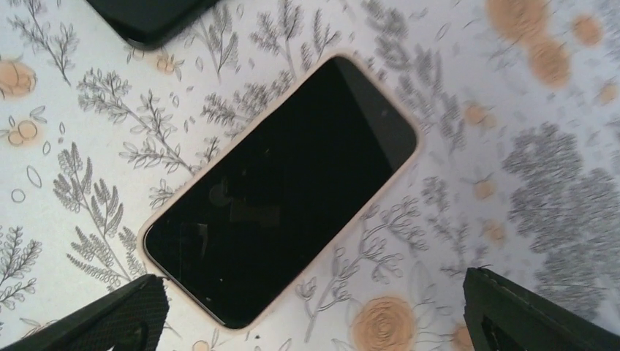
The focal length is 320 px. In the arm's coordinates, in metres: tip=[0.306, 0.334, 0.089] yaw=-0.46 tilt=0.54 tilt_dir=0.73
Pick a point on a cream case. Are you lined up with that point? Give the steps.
Cream case: at (181, 290)
Spot straight below the gripper: (290, 251)
Error right in the image ≈ -0.054 m
Error up in the image ≈ -0.017 m
Image right, in the arm's axes = (cos(yaw), sin(yaw)) = (cos(-0.46), sin(-0.46)) = (0.896, -0.444)
Image up, in the arm's axes = (-sin(yaw), cos(yaw)) = (0.444, 0.896)
Move = error right * image right + error up * image up = -0.054 * (0.896, -0.444) + (-0.017) * (0.444, 0.896) = (-0.056, 0.009) m
Goal = tip + move = (0.306, 0.334) + (-0.056, 0.009) = (0.250, 0.343) m
Length of the move = sqrt((-0.056)^2 + 0.009^2) = 0.057 m
Lined up (within 0.02 m)? 0.057 >= 0.02, so no
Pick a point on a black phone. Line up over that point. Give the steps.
Black phone: at (147, 21)
Spot straight below the gripper: (290, 251)
Error right in the image ≈ -0.072 m
Error up in the image ≈ 0.117 m
Image right, in the arm's axes = (cos(yaw), sin(yaw)) = (cos(-0.46), sin(-0.46)) = (0.896, -0.444)
Image up, in the arm's axes = (-sin(yaw), cos(yaw)) = (0.444, 0.896)
Move = error right * image right + error up * image up = -0.072 * (0.896, -0.444) + 0.117 * (0.444, 0.896) = (-0.013, 0.137) m
Goal = tip + move = (0.306, 0.334) + (-0.013, 0.137) = (0.293, 0.471) m
Length of the move = sqrt((-0.013)^2 + 0.137^2) = 0.138 m
Lined up to begin with (within 0.02 m)? 0.138 >= 0.02, so no
